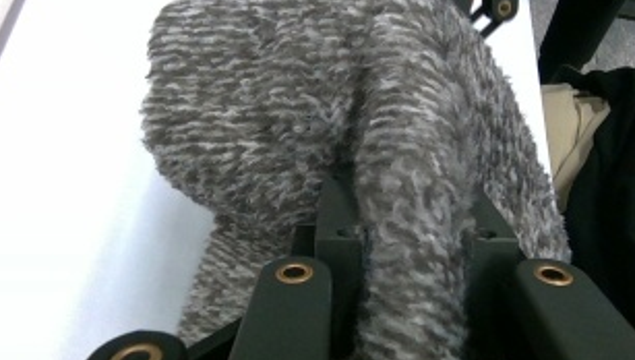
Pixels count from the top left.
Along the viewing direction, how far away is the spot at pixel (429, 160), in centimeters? It's about 8 cm away.
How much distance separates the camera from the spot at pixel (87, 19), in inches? The camera is 10 in from the spot at pixel (87, 19).
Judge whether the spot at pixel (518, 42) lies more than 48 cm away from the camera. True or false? false
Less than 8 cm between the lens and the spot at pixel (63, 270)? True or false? false
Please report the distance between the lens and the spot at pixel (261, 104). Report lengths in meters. Estimated at 0.10 m.
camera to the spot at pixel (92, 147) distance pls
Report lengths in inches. About 9 in from the camera.
